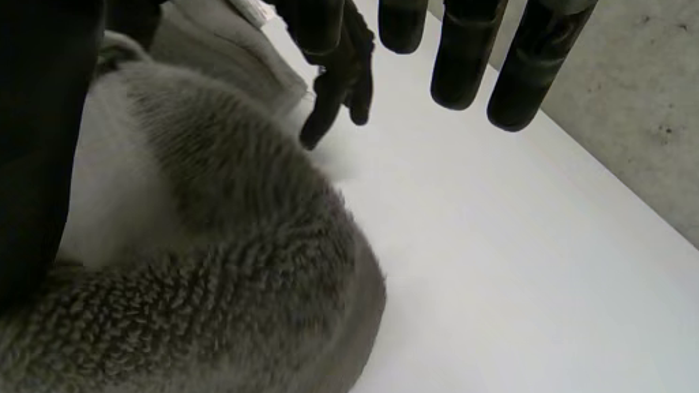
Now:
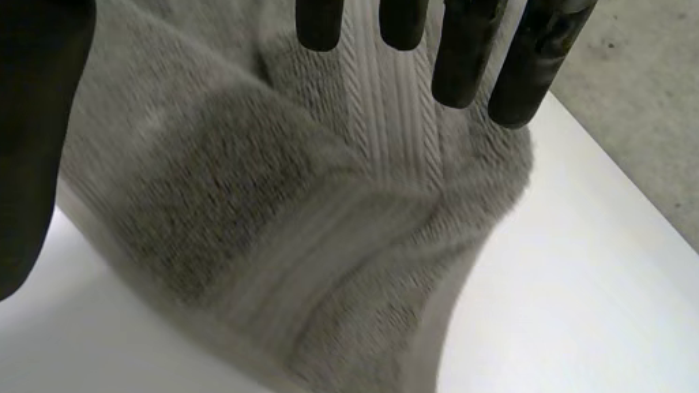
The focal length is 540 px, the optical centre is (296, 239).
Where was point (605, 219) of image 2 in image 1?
[687, 302]
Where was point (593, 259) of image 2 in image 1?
[684, 349]
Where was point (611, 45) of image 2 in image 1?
[668, 130]
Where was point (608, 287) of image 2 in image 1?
out of view
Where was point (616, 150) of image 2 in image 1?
[684, 226]
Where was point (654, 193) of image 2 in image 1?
out of view
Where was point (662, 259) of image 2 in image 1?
out of view
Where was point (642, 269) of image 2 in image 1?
out of view
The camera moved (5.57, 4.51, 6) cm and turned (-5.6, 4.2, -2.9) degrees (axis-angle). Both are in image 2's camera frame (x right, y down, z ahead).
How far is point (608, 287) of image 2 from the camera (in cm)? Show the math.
Same point in image 1: out of view, so can't triangulate
Depth by eye ≈ 38.0 cm
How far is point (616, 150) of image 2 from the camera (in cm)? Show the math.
Same point in image 1: (684, 226)
Lens distortion: small
With the camera's turn undone = (684, 226) rotated by (5.6, -4.2, 2.9) degrees = (630, 193)
Disparity in y = 193 - 150 = 43 px
Pixels from centre = 193 - 239 = -46 px
Depth = (focal length * move down - pixels from centre * move ahead) / disparity = (540 * 4.51 - (-46) * 6) / 43 = (2435.4 - (-276)) / 43 = 2711.4 / 43 = 63.1 cm
